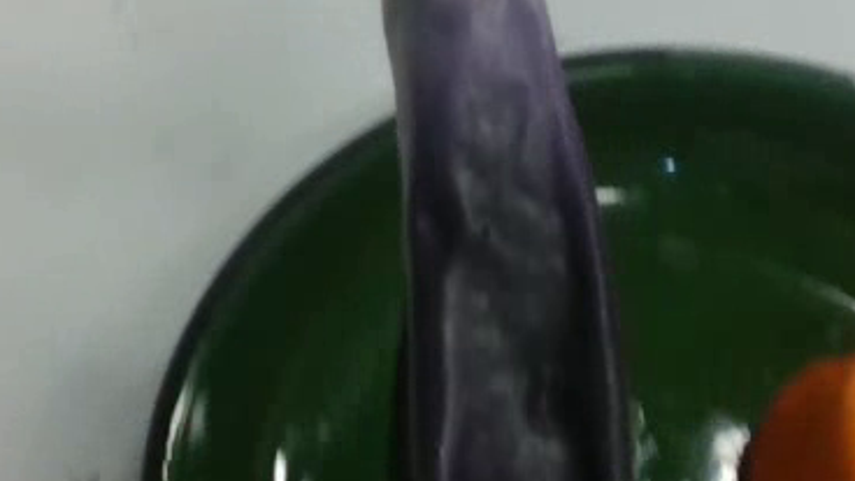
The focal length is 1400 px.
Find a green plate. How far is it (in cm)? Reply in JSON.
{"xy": [261, 465], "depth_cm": 31.4}
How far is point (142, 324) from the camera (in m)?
0.34
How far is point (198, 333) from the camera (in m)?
0.31
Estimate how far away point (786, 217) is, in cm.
33.5
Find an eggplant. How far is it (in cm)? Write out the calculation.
Position in the image: (500, 372)
Edges: (406, 313), (606, 311)
Span in the image = √((606 - 406)² + (313 - 311)²) = 200 px
Real span ≈ 2.3 cm
Distance = focal length × real span / span in the image = 1400 × 2.3 / 200 = 16.1 cm
